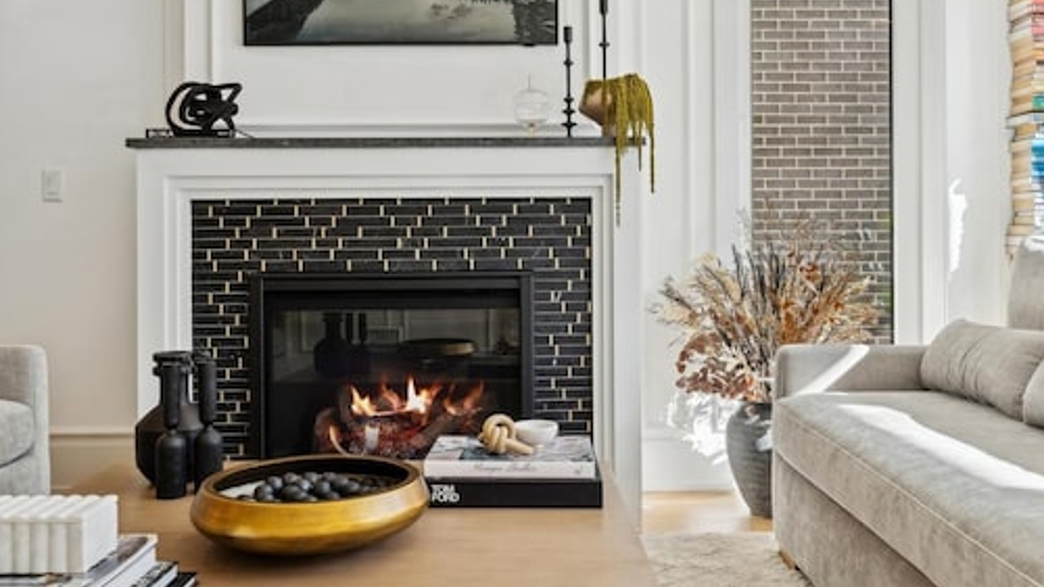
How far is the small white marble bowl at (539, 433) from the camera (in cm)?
195.2
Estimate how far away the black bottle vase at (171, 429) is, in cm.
188.0
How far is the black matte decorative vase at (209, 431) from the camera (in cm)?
189.5
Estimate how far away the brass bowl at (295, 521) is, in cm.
136.9
